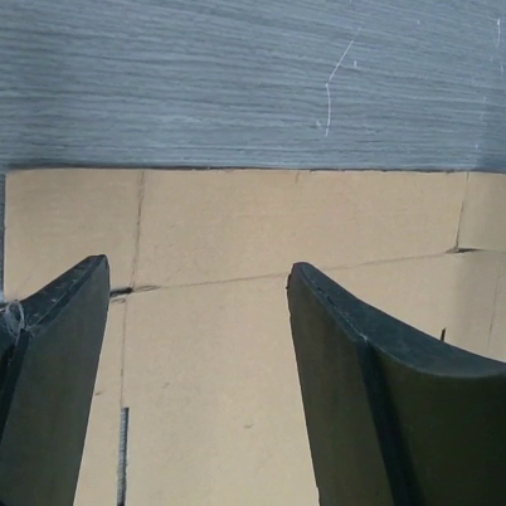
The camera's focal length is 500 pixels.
(1) From the wrist camera view, is the cardboard @ (433,247) on the gripper's left side?
Solution: No.
(2) Determine if the end effector, advanced 200 millimetres along its pointing direction, would still be short of the cardboard @ (433,247).
Solution: No.
